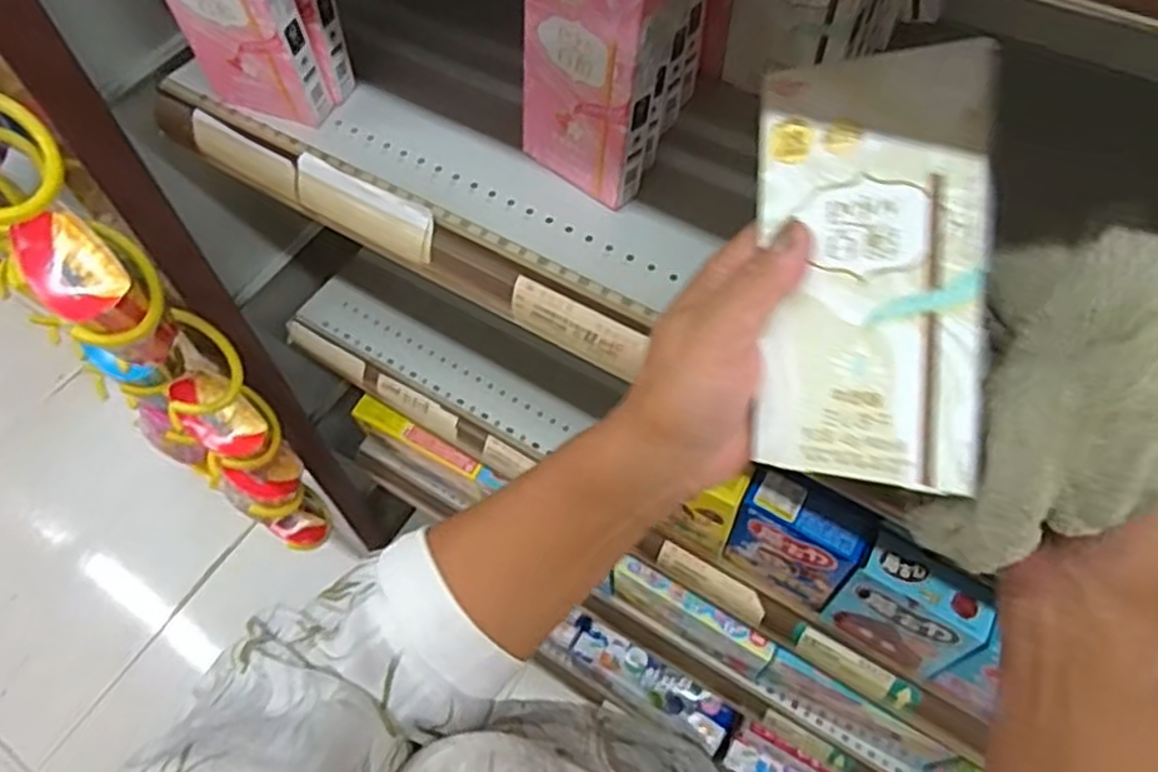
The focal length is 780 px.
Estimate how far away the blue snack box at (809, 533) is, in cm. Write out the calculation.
Edges: (741, 499), (857, 569)
Real span ~ 10.5 cm
Span in the image = sqrt((857 - 741)**2 + (569 - 499)**2) = 135 px
Depth = focal length * real span / span in the image = 780 * 10.5 / 135 = 60.7 cm
